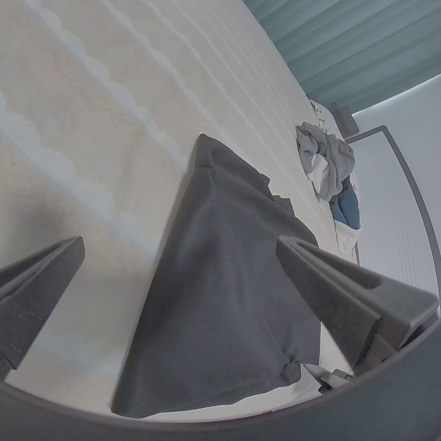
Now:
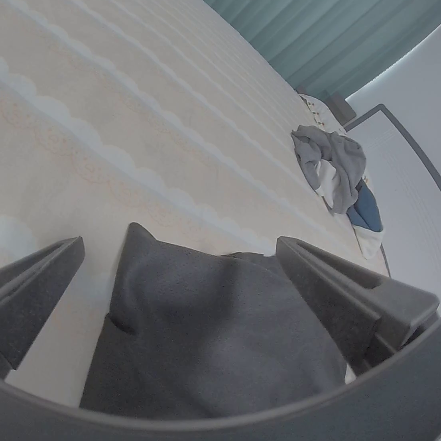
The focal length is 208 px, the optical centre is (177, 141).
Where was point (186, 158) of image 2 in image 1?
[228, 114]
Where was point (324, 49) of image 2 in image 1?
[341, 63]
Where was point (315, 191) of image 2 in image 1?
[307, 175]
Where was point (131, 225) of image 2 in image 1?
[202, 138]
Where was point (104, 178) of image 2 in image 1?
[189, 108]
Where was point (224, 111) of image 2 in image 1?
[250, 93]
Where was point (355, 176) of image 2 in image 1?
[342, 172]
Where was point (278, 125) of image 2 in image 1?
[286, 119]
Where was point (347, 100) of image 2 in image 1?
[353, 115]
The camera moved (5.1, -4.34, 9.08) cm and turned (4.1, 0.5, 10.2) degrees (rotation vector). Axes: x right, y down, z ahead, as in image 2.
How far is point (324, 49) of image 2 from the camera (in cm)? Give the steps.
In image 1: (341, 63)
Lens distortion: too large to triangulate
Depth ≈ 122.8 cm
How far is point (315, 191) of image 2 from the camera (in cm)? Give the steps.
In image 1: (307, 175)
Lens distortion: too large to triangulate
Depth ≈ 37.8 cm
